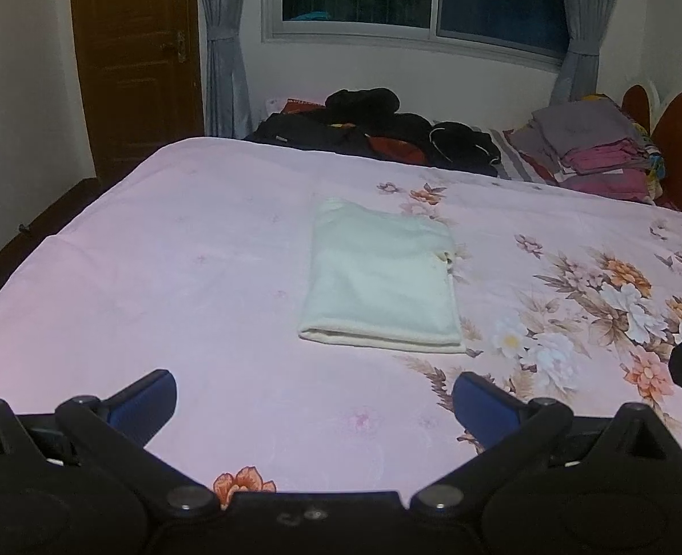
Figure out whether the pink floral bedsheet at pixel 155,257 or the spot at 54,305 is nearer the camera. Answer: The spot at 54,305 is in front.
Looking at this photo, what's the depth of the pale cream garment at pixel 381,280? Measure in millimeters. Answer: 496 mm or so.
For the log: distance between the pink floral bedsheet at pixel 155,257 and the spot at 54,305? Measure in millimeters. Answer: Approximately 155 mm.
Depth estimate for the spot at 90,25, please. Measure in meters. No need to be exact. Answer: That's 1.87 m.
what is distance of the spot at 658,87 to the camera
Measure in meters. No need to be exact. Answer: Roughly 1.56 m from the viewpoint.
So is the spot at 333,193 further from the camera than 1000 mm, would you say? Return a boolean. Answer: false
